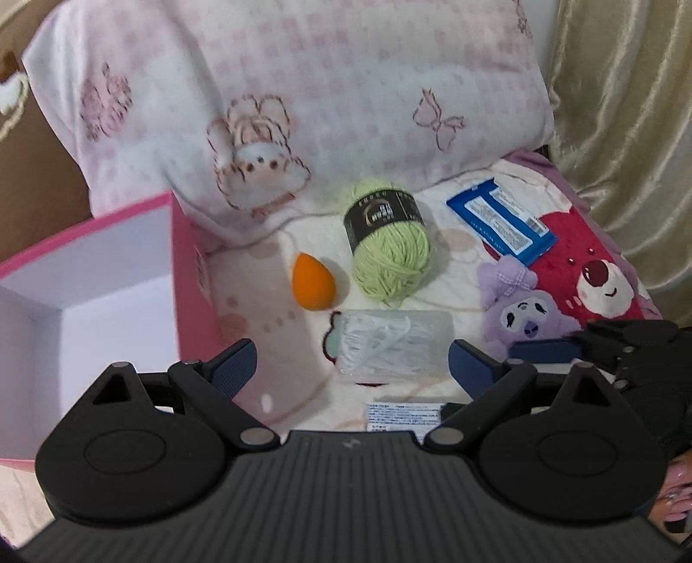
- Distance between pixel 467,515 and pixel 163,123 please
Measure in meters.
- 0.331m.
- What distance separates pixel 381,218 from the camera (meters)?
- 0.262m.
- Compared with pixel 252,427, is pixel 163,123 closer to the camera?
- No.
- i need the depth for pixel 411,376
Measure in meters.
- 0.250m.
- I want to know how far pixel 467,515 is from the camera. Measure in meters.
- 0.037m.
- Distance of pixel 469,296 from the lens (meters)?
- 0.295m.
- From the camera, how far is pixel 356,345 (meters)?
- 0.260m.
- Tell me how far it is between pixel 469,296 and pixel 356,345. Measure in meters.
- 0.120m.
